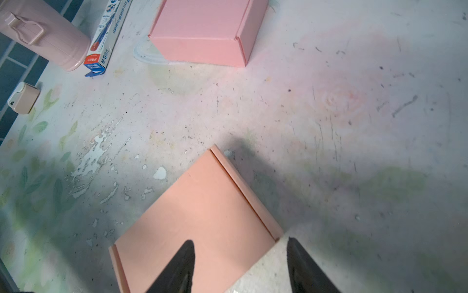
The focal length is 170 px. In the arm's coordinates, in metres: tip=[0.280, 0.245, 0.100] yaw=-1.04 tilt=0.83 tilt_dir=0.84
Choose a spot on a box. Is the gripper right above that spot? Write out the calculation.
Box: at (200, 31)
Spot straight below the gripper: (254, 236)
Offset right in the image ≈ -0.060 m
Offset up in the image ≈ 0.227 m
Image right, in the arm's axes = (cos(yaw), sin(yaw)) = (cos(-1.04), sin(-1.04)) = (0.506, -0.862)
Image up, in the arm's axes = (-sin(yaw), cos(yaw)) = (0.862, 0.506)
Move = offset right * image right + offset up * image up = -0.060 * (0.506, -0.862) + 0.227 * (0.862, 0.506) = (0.165, 0.167) m
New position = tip + move = (0.280, 0.245) + (0.165, 0.167) = (0.445, 0.412) m
Distance to move = sqrt(0.165^2 + 0.167^2) = 0.235 m
Lined up (within 0.02 m)? 0.235 >= 0.02, so no
